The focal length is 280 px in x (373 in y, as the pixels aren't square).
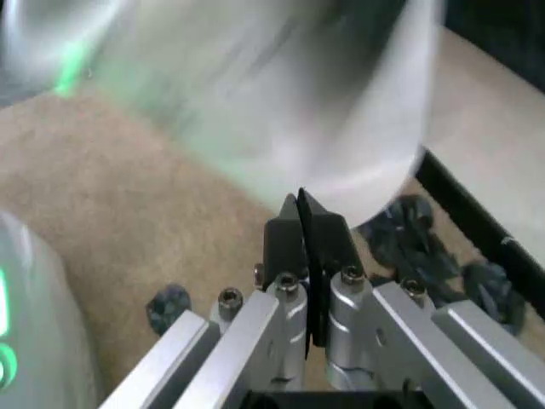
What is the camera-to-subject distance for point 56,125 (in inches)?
23.91

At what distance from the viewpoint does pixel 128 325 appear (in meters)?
0.409

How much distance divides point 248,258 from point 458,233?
1.195ft

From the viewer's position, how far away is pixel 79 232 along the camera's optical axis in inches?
19.24

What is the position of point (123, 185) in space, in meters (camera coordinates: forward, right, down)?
(0.526, -0.282, -0.028)

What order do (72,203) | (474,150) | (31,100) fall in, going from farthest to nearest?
(31,100), (72,203), (474,150)

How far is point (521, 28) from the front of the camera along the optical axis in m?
0.290

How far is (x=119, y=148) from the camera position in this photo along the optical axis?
0.566 meters

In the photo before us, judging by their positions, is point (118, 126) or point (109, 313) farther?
point (118, 126)

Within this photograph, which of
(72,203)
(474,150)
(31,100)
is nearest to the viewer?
(474,150)

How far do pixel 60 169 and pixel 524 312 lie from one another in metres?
0.835

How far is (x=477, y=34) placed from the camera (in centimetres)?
32.6

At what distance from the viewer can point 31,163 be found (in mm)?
563

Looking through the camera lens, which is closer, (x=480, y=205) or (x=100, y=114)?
(x=480, y=205)

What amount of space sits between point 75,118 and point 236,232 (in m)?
0.443

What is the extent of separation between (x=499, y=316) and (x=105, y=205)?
66.8 cm

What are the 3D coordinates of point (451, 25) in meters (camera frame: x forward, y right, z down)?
(0.346, 0.229, -0.170)

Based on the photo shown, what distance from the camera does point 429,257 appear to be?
0.459m

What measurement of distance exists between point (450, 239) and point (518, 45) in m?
0.253

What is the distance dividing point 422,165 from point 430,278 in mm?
155

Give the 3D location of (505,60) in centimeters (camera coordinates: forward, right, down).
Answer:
(31.0, 26.6, -12.3)

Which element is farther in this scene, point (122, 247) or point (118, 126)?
point (118, 126)

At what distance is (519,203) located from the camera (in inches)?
14.79
